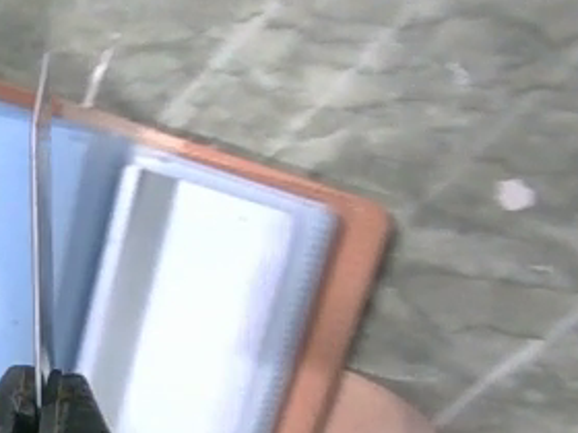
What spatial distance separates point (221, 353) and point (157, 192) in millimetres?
46

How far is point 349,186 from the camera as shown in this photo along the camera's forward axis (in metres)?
0.228

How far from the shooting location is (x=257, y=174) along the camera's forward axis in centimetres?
23.4

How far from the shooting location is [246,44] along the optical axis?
240mm

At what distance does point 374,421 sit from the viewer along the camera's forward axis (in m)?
0.224

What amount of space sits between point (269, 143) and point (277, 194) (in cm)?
1.7

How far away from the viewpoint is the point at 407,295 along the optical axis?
22.2cm

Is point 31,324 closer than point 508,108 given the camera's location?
No

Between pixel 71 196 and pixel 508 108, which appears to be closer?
pixel 508 108

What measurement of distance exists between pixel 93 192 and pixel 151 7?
0.178 feet

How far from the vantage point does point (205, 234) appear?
23.2 centimetres

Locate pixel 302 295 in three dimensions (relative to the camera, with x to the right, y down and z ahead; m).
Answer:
(0.002, 0.019, 0.223)

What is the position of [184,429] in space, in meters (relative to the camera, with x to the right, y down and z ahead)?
(-0.028, 0.057, 0.235)

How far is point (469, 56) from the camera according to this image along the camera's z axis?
218 mm

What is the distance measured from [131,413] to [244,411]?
0.034 m

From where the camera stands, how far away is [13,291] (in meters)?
0.243

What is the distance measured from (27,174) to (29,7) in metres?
0.062

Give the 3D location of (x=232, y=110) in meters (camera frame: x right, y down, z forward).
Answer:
(-0.016, -0.028, 0.241)

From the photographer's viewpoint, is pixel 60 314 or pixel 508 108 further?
pixel 60 314

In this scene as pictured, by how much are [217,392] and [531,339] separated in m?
0.075

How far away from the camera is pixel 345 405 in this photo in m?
0.227
